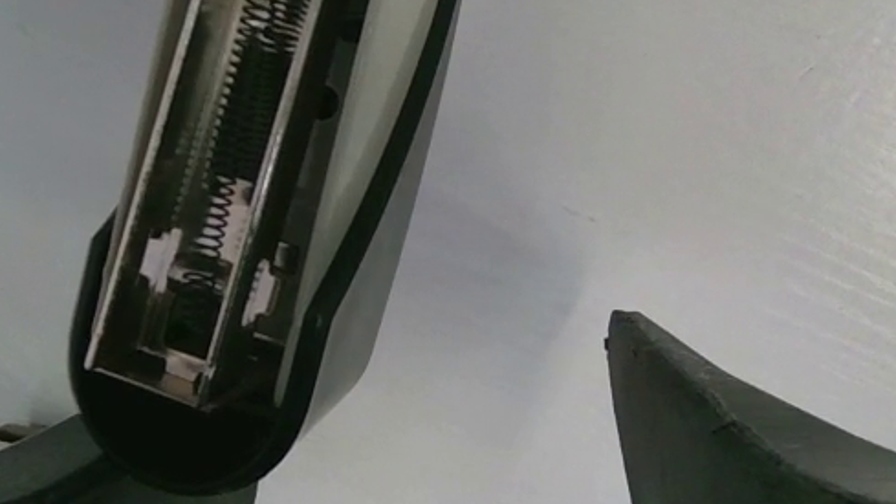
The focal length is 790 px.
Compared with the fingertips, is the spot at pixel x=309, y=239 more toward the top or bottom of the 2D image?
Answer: top
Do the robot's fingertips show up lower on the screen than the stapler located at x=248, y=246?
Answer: yes
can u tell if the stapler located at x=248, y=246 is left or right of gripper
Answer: left
